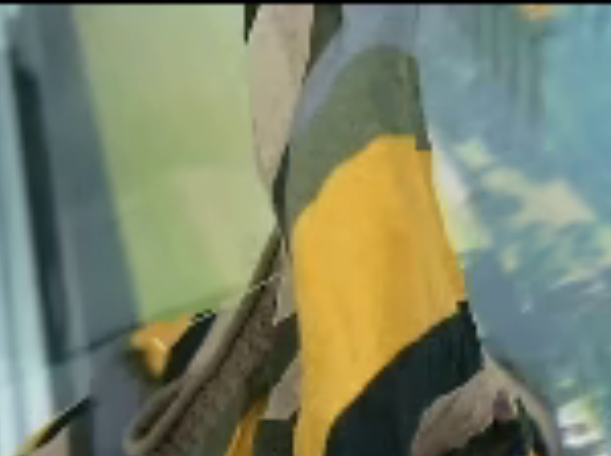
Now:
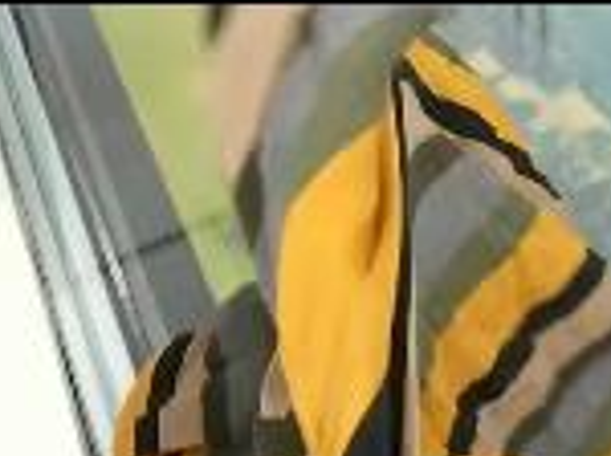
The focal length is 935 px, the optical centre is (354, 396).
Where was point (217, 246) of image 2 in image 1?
hidden
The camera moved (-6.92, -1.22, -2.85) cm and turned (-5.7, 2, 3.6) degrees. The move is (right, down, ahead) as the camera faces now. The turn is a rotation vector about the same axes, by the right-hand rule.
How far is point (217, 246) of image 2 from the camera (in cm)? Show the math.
Match in image 1: hidden, so can't triangulate
Depth ≈ 63.5 cm
